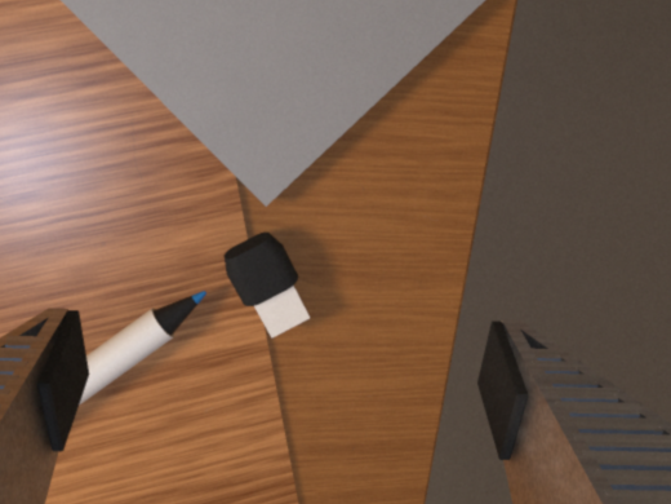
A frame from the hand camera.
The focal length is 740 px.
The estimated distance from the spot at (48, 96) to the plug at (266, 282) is 90 mm.
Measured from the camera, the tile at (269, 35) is 226 mm away.
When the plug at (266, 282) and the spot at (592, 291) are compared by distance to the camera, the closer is the plug at (266, 282).
